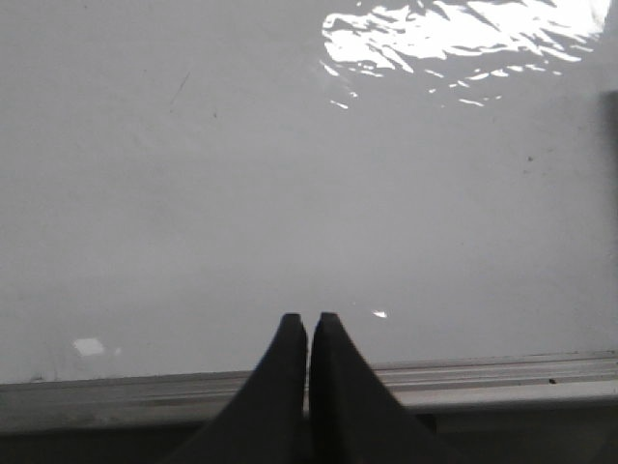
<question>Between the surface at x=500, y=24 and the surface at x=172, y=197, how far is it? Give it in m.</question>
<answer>approximately 0.168 m</answer>
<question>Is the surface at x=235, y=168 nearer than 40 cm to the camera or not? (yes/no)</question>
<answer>yes</answer>
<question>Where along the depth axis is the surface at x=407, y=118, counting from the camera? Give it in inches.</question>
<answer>approximately 8.4 in</answer>
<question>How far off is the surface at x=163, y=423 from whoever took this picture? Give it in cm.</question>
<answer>approximately 20.2 cm</answer>
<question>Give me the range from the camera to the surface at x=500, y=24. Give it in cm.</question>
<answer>approximately 21.6 cm</answer>
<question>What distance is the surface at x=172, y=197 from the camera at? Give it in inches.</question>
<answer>approximately 8.5 in</answer>
